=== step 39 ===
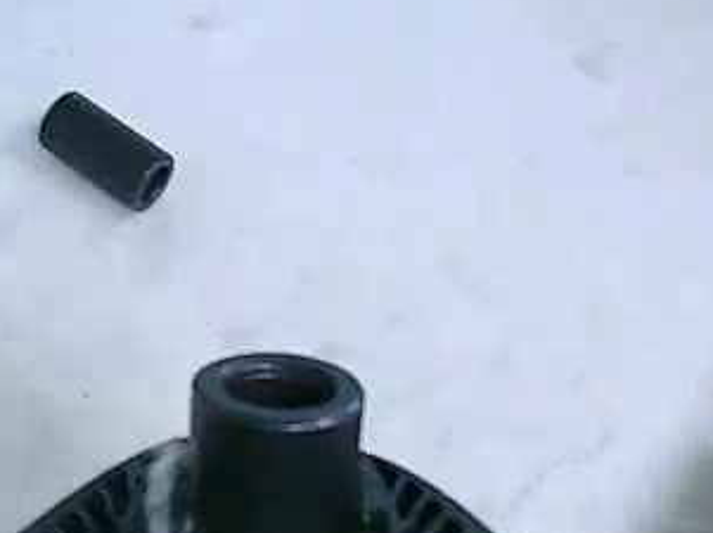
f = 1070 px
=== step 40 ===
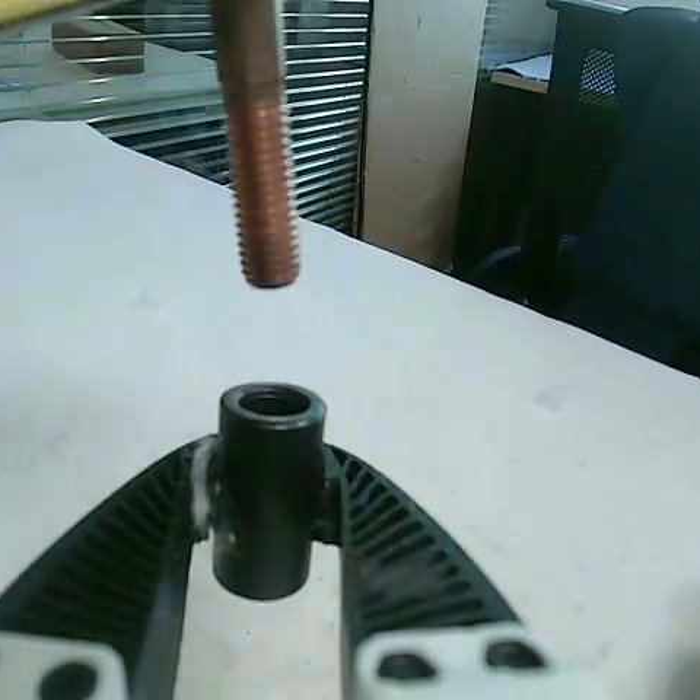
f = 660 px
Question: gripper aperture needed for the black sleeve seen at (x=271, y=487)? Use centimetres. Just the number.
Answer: 2.3

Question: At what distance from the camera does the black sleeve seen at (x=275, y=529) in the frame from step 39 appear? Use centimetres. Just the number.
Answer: 12.0

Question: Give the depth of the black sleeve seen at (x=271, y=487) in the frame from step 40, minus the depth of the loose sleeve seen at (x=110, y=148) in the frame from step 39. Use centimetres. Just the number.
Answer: -16.2

